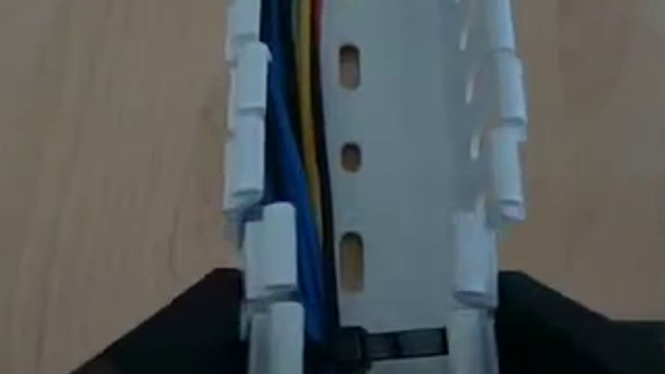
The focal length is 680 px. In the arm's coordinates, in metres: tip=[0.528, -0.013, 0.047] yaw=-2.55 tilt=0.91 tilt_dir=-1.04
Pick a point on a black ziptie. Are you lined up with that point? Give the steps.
Black ziptie: pixel (393, 348)
Spot straight below the gripper: (360, 324)
Offset right in the picture ≈ 0.005 m
Offset up in the picture ≈ -0.005 m
Picture right, in the arm's axes = (cos(yaw), sin(yaw)) = (cos(-2.55), sin(-2.55)) = (-0.830, -0.558)
Picture up, in the arm's axes = (-sin(yaw), cos(yaw)) = (0.558, -0.830)
Move = offset right × picture right + offset up × picture up = 0.005 × (-0.830, -0.558) + (-0.005) × (0.558, -0.830) = (-0.007, 0.001) m
Target = tip + move = (0.528, -0.013) + (-0.007, 0.001) = (0.521, -0.012) m
Distance to move = √((-0.007)² + 0.001²) = 0.007 m
Lined up (within 0.02 m)? 0.007 < 0.02, so yes
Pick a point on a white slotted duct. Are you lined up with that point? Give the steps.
White slotted duct: pixel (408, 79)
Spot straight below the gripper: (360, 324)
Offset right in the picture ≈ 0.011 m
Offset up in the picture ≈ 0.050 m
Picture right, in the arm's axes = (cos(yaw), sin(yaw)) = (cos(-2.55), sin(-2.55)) = (-0.830, -0.558)
Picture up, in the arm's axes = (-sin(yaw), cos(yaw)) = (0.558, -0.830)
Move = offset right × picture right + offset up × picture up = 0.011 × (-0.830, -0.558) + 0.050 × (0.558, -0.830) = (0.019, -0.048) m
Target = tip + move = (0.528, -0.013) + (0.019, -0.048) = (0.547, -0.061) m
Distance to move = √(0.019² + (-0.048)²) = 0.052 m
Lined up (within 0.02 m)? 0.052 ≥ 0.02, so no
